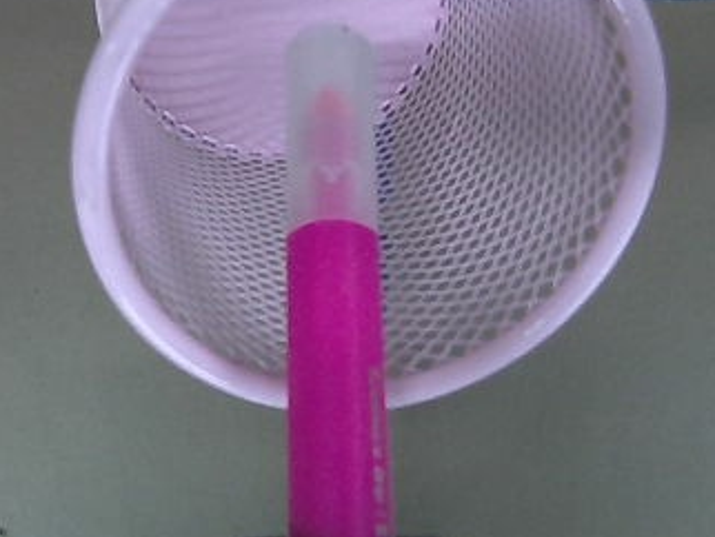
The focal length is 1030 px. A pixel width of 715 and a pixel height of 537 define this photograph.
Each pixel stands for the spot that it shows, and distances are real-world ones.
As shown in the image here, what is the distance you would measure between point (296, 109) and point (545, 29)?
4.7 centimetres

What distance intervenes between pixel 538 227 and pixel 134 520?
0.177m

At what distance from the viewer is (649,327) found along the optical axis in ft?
1.028

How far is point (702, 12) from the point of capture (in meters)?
0.264

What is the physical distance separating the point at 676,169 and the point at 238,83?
0.407 feet

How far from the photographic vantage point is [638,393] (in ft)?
1.069

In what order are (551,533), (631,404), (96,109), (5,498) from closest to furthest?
(96,109)
(5,498)
(631,404)
(551,533)

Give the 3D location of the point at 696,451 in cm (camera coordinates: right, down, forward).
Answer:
(10.8, 5.9, 34.5)

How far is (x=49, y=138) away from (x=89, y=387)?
75mm

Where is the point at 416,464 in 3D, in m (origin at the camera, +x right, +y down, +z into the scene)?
(0.018, 0.060, 0.321)

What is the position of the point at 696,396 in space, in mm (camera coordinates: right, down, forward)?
(104, 39, 332)

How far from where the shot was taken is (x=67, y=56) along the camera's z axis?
0.232 metres

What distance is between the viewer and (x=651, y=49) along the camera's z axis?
0.508 ft

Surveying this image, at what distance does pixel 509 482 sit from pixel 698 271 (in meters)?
0.087

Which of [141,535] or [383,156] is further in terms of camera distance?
[141,535]

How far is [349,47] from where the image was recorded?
0.591 feet

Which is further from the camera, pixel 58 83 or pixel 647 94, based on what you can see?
pixel 58 83

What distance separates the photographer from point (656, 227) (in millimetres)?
295

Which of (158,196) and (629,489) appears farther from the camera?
(629,489)

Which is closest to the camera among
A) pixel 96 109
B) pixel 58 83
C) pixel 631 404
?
pixel 96 109

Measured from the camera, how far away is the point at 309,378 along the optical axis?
0.160 metres

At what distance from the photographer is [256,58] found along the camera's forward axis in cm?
23.7

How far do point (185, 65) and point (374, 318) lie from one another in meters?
0.098
